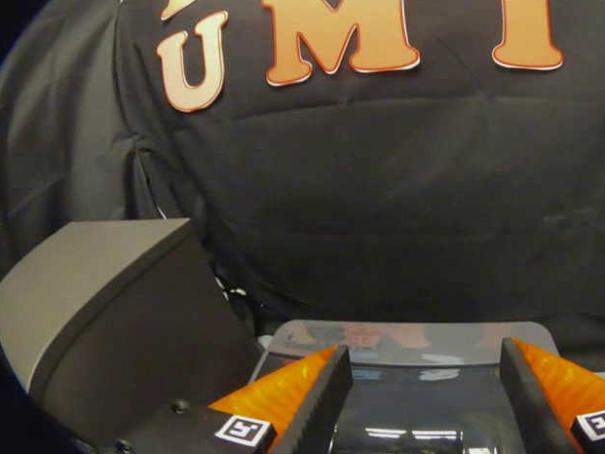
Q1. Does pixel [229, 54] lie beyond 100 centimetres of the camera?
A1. No.

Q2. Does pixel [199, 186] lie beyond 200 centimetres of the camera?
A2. No.

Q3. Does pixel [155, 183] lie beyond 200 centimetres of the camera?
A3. No.

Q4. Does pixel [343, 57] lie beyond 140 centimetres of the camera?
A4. No.

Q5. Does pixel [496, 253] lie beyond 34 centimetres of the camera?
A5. Yes.

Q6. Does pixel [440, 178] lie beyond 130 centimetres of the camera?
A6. No.

